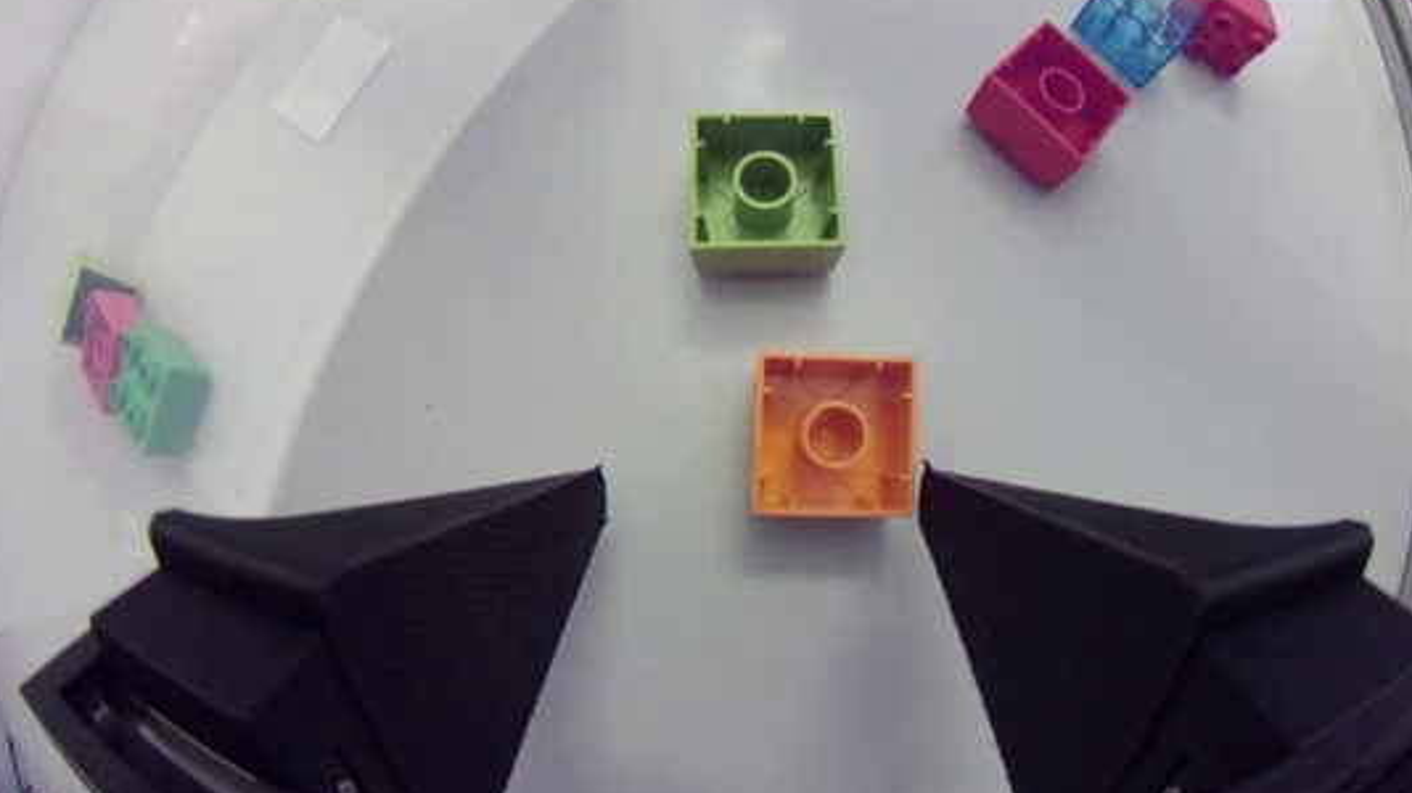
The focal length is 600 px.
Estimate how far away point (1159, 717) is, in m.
0.041
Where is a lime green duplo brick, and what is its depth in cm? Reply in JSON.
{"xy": [765, 157], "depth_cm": 12.3}
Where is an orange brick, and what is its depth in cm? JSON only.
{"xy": [834, 400], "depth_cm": 12.1}
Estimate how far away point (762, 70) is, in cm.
15.1
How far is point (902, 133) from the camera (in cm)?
14.8
